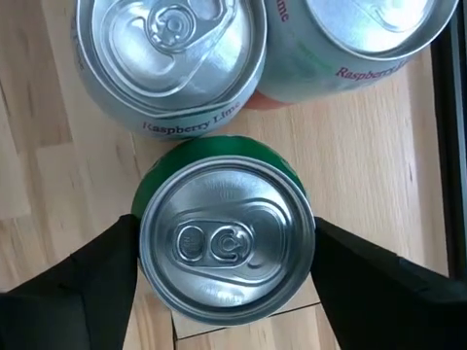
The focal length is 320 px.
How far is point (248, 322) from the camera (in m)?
0.10
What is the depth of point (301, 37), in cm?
10.2
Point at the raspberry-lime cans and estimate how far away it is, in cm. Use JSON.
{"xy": [166, 58], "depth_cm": 9.1}
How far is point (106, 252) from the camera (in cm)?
7.6
